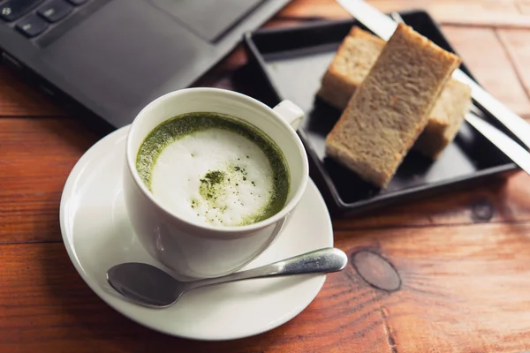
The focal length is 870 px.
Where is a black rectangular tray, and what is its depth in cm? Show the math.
Pixel: (334, 180)
Edges: (246, 34), (464, 185)
Size in pixels = √((464 - 246)² + (185 - 34)²) = 265 px
Real size ≈ 17.3 cm
Depth = focal length × real size / size in pixels = 870 × 17.3 / 265 = 56.8 cm
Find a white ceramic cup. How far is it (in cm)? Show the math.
Pixel: (193, 235)
Edges: (171, 268), (253, 99)
Size in pixels = √((253 - 171)² + (268 - 99)²) = 188 px
Real size ≈ 8.9 cm
Depth = focal length × real size / size in pixels = 870 × 8.9 / 188 = 41.2 cm
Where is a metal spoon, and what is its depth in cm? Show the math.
Pixel: (172, 289)
Edges: (112, 287), (347, 260)
Size in pixels = √((347 - 112)² + (287 - 260)²) = 237 px
Real size ≈ 11.5 cm
Depth = focal length × real size / size in pixels = 870 × 11.5 / 237 = 42.2 cm
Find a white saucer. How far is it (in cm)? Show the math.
Pixel: (200, 306)
Edges: (63, 211), (309, 301)
Size in pixels = √((309 - 63)² + (301 - 211)²) = 262 px
Real size ≈ 13.1 cm
Depth = focal length × real size / size in pixels = 870 × 13.1 / 262 = 43.5 cm
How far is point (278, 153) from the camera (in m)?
0.439
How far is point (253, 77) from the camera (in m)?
0.564
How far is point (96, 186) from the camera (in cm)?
44.7
